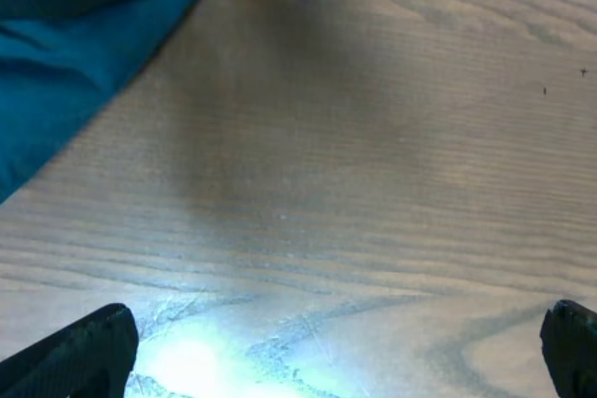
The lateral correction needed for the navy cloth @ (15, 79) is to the left.
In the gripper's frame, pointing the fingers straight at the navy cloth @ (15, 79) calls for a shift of 0.142m left and 0.026m up.
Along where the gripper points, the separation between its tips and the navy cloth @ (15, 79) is 0.116m.
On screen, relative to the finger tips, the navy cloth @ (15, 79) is higher.
